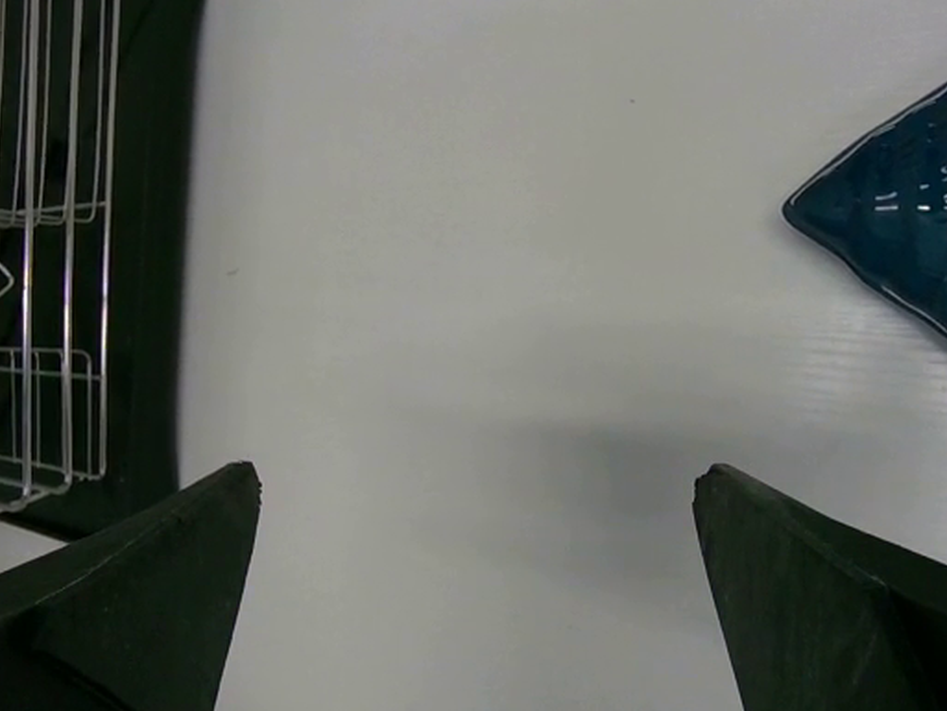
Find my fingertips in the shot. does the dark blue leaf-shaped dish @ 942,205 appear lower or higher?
The dark blue leaf-shaped dish @ 942,205 is higher in the shot.
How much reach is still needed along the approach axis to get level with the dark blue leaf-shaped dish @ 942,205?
It's 133 millimetres.
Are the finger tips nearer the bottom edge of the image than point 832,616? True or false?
False.
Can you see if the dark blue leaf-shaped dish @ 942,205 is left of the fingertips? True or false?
false
